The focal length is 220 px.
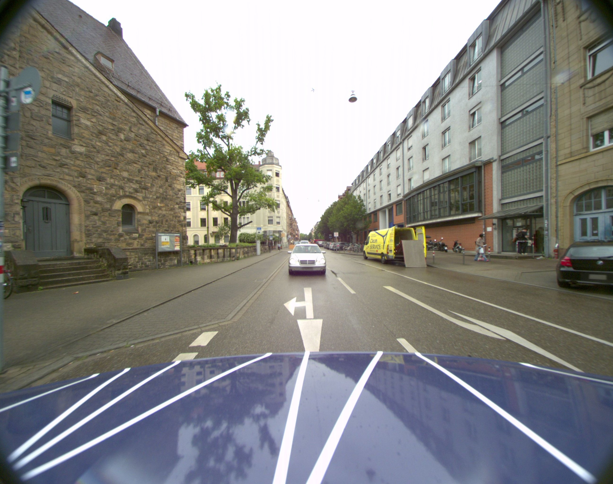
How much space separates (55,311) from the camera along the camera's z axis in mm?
5146

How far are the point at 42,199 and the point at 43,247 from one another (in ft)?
12.3

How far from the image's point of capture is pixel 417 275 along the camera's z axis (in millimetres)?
10367

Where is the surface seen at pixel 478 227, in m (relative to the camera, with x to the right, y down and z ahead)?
(14.12, -1.38, 17.83)

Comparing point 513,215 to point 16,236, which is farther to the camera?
point 513,215

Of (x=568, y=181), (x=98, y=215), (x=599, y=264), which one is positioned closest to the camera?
(x=599, y=264)

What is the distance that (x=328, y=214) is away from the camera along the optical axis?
6703cm

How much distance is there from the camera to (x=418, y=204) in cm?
2539

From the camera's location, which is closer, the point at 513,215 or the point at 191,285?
the point at 191,285

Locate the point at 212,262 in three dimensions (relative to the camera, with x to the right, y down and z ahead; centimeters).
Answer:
(-666, 127, 1502)

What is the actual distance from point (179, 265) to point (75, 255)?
447 cm

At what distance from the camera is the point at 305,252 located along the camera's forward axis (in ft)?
42.6

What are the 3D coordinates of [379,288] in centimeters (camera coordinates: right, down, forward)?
(254, 154, 761)

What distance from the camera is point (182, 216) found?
43.6 feet

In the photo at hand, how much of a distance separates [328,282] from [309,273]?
115cm

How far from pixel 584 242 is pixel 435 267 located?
287 inches

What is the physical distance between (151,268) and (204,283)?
4978mm

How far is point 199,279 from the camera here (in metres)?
9.40

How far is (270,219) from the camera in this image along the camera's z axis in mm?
47702

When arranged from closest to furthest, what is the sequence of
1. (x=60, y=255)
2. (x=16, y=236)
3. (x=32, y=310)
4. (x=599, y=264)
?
(x=32, y=310), (x=599, y=264), (x=16, y=236), (x=60, y=255)

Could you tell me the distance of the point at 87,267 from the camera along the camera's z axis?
824 centimetres

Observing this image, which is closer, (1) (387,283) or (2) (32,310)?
(2) (32,310)

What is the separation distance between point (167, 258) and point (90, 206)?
4.02 metres
